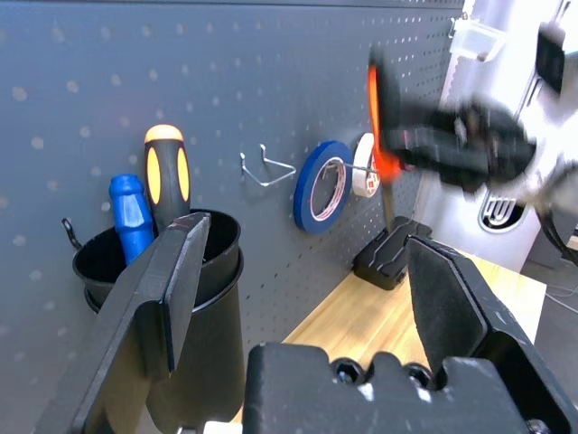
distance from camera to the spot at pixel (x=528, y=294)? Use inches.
Roughly 23.5 inches.

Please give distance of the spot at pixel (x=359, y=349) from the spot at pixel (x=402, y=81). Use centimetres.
That's roughly 40.7 centimetres.

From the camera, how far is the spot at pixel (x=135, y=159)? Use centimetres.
Close to 24.2 centimetres.

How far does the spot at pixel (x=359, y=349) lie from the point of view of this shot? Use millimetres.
It's roughly 502 millimetres from the lens.

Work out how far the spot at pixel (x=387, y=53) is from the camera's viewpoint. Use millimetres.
481 millimetres, roughly.

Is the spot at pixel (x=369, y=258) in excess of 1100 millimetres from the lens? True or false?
false

